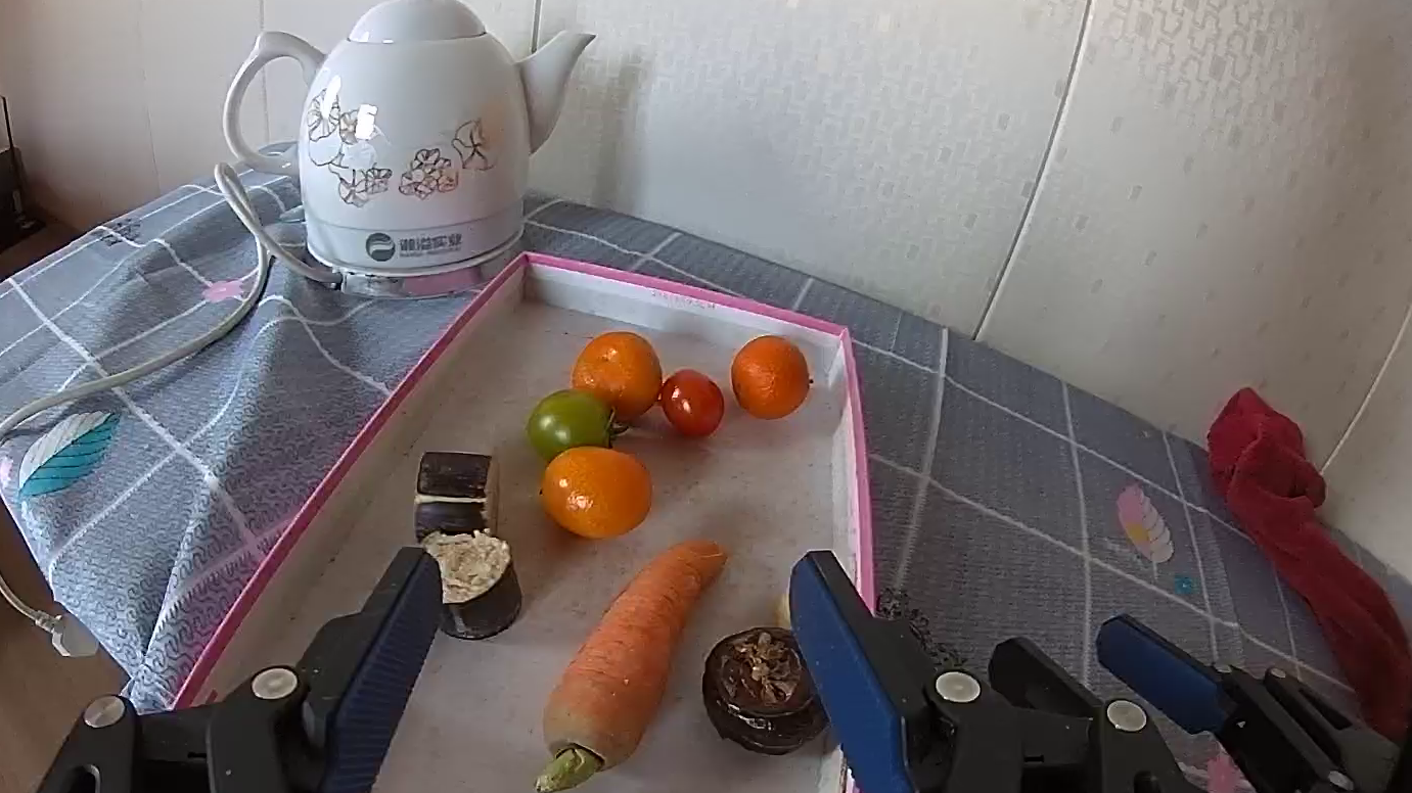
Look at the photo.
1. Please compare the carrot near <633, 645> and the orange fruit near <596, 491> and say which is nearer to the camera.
The carrot
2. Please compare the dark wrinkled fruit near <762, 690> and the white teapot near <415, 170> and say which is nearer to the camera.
The dark wrinkled fruit
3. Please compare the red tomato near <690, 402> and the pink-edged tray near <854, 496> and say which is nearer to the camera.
The pink-edged tray
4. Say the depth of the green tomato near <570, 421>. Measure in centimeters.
24cm
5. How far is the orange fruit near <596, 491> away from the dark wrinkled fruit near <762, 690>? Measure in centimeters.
9cm
